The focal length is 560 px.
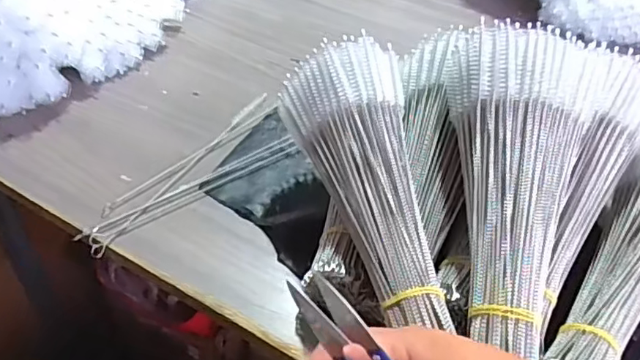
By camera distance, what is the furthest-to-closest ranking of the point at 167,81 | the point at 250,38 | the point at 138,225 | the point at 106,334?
the point at 106,334 → the point at 250,38 → the point at 167,81 → the point at 138,225

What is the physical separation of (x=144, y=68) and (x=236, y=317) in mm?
329

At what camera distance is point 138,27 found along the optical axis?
580 millimetres

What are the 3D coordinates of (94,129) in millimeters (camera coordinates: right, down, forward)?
(-208, -47, 522)

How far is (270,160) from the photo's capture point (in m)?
0.500

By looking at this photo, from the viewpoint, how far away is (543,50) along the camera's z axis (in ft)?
1.221

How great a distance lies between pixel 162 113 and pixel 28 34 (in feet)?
0.438

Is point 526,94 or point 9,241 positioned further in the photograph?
point 9,241

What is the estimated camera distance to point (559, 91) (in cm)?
36.4

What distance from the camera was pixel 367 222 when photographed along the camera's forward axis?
35.6 cm

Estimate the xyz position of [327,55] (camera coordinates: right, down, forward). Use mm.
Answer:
(6, -90, 405)

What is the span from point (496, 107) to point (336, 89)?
108 mm

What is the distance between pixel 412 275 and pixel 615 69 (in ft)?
0.735

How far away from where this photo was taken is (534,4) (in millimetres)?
727

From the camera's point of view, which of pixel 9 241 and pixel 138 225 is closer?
pixel 138 225

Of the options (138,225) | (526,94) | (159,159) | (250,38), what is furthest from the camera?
(250,38)

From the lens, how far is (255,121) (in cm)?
54.2

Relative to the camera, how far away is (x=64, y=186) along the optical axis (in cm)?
46.6

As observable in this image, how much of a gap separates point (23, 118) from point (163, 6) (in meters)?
0.187

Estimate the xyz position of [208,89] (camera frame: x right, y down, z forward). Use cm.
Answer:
(-11.5, -9.3, 58.2)

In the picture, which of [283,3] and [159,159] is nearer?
[159,159]

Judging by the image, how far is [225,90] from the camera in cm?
58.5

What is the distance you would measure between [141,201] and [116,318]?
17.84 inches
